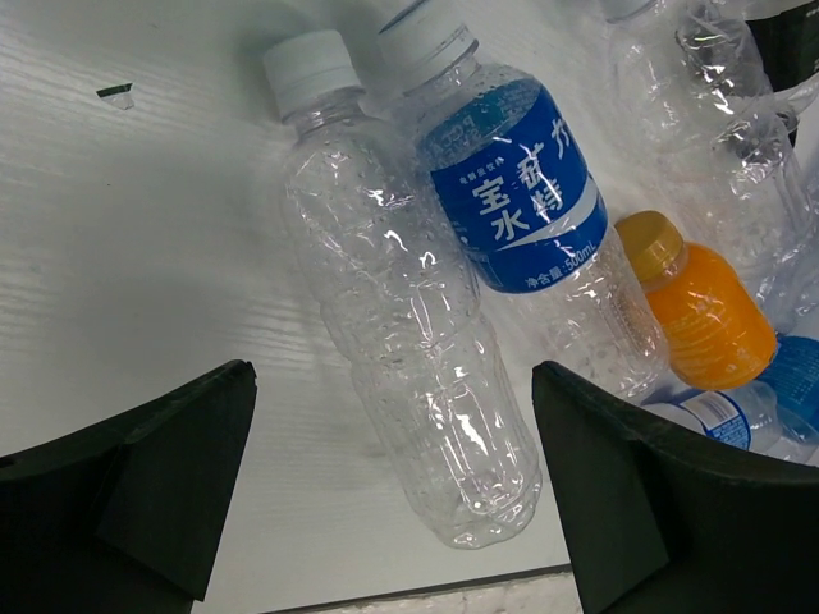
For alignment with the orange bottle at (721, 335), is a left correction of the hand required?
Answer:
No
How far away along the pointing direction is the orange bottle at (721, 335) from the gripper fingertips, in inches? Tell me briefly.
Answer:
Approximately 3.3 inches.
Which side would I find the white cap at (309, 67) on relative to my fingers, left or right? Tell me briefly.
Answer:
Should be left.
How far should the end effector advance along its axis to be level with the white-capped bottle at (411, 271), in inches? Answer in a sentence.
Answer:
The white-capped bottle at (411, 271) is 1.9 inches ahead.
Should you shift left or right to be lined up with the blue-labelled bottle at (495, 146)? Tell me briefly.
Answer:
Right, as far as I can tell.
